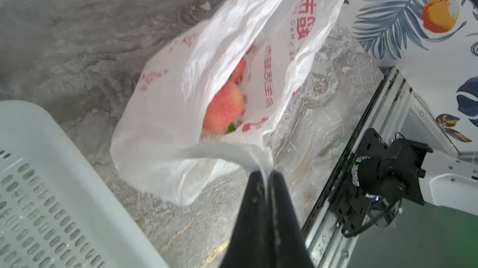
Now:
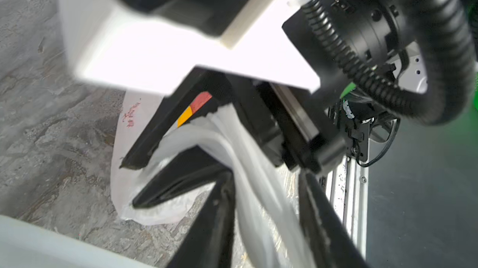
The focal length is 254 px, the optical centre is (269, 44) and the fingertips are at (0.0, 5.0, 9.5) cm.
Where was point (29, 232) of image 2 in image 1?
[59, 136]
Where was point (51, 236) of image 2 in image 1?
[72, 148]
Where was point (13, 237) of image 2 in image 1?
[47, 134]
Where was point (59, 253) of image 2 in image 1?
[72, 165]
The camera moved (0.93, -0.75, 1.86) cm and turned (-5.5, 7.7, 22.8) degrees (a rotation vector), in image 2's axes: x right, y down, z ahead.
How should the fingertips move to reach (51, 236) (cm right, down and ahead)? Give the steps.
In image 1: (72, 148)
Lens distortion: small, but non-square pixels can throw off triangulation
Depth ≈ 21.5 cm
Right of the camera ≈ -18.4 cm
Down from the camera ≈ 15.3 cm
Offset = (right, down, depth) − fingertips = (-18.4, 15.3, 21.5) − (0.0, 5.0, 9.5) = (-18.4, 10.3, 12.0) cm
Between the fingers? no
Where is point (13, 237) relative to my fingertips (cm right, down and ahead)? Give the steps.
In image 1: (47, 134)
Lens distortion: small, but non-square pixels can throw off triangulation
Depth ≈ 21.0 cm
Right of the camera ≈ -21.1 cm
Down from the camera ≈ 15.0 cm
Offset = (right, down, depth) − fingertips = (-21.1, 15.0, 21.0) − (0.0, 5.0, 9.5) = (-21.1, 10.0, 11.5) cm
Between the fingers? no
